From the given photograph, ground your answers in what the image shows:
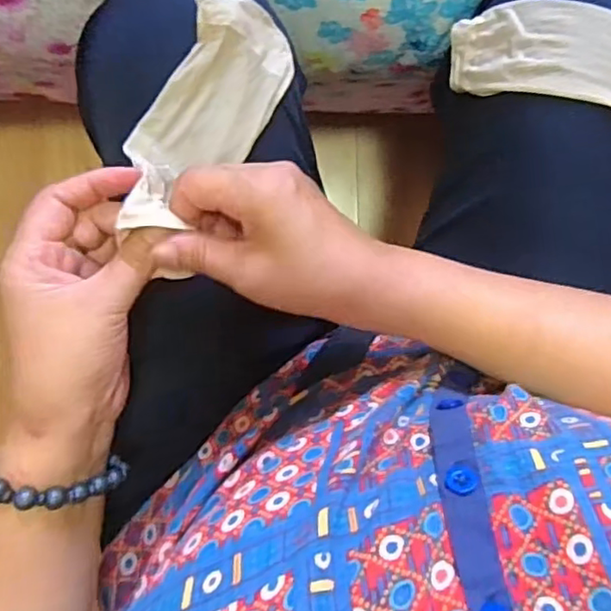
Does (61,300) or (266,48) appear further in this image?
(266,48)

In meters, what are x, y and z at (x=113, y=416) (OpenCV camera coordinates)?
(-0.099, 0.056, 0.346)

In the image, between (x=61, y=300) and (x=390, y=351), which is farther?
(x=390, y=351)

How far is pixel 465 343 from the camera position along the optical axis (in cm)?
31.3

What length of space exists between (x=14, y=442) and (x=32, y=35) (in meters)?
0.362

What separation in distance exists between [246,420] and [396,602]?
0.183 m

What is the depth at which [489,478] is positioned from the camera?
254 millimetres

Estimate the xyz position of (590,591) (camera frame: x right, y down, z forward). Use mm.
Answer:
(103, 101, 217)

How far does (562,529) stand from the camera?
0.768 feet

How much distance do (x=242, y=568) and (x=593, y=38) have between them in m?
0.384

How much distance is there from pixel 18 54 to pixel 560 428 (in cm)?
54.9

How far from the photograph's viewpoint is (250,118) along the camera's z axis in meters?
0.375

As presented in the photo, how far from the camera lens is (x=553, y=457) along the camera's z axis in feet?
0.841

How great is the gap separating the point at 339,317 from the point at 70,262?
143 mm

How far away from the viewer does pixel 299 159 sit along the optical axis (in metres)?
0.432

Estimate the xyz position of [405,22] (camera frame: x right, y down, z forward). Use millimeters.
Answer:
(86, -243, 484)

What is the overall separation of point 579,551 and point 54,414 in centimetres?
23.6

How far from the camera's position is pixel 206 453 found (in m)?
0.393

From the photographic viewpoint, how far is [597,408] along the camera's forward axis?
312 mm

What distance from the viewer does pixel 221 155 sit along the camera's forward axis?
14.72 inches
